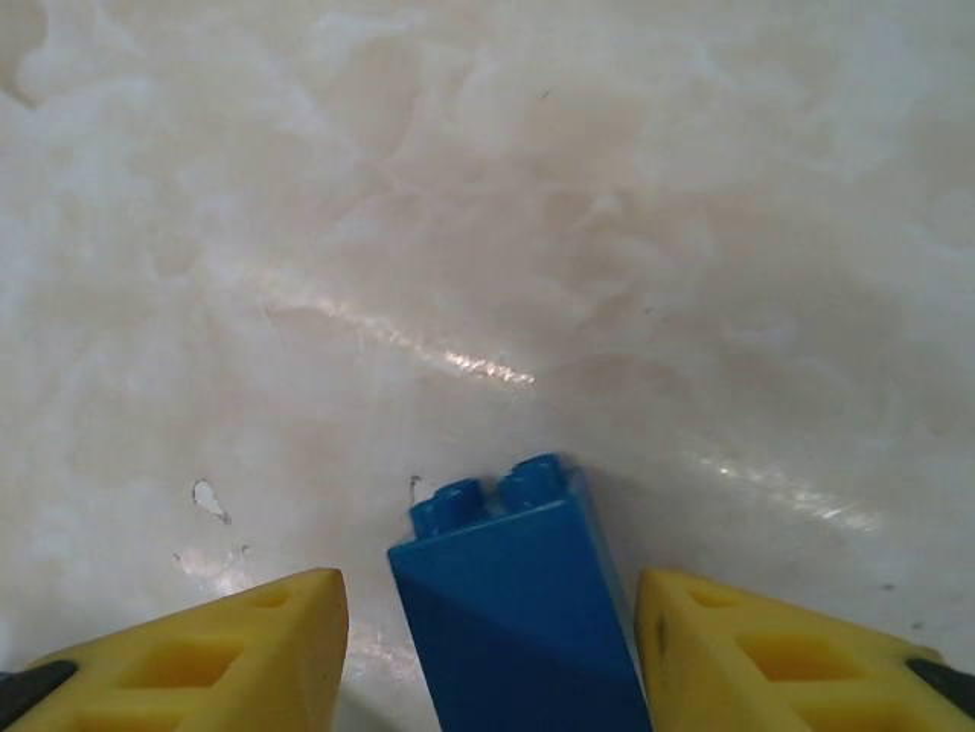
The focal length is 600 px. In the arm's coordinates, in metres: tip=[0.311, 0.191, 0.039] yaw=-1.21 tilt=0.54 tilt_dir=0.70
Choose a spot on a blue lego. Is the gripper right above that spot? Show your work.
Blue lego: pixel (506, 575)
Where the gripper would land: (491, 599)
Error right in the picture ≈ 0.003 m
Error up in the picture ≈ 0.004 m
Picture right, in the arm's axes = (cos(yaw), sin(yaw)) = (cos(-1.21), sin(-1.21)) = (0.353, -0.936)
Picture up, in the arm's axes = (-sin(yaw), cos(yaw)) = (0.936, 0.353)
Move = error right × picture right + error up × picture up = 0.003 × (0.353, -0.936) + 0.004 × (0.936, 0.353) = (0.005, -0.001) m
Goal = tip + move = (0.311, 0.191) + (0.005, -0.001) = (0.316, 0.190) m
Distance to move = √(0.005² + (-0.001)²) = 0.005 m
Lined up (within 0.02 m)? 0.005 < 0.02, so yes
